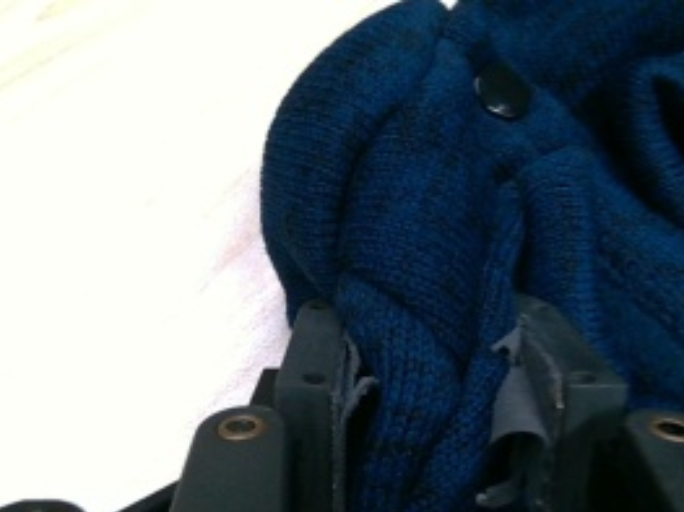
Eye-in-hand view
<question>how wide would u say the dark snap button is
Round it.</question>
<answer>0.01 m</answer>
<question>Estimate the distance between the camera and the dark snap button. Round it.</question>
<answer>0.09 m</answer>
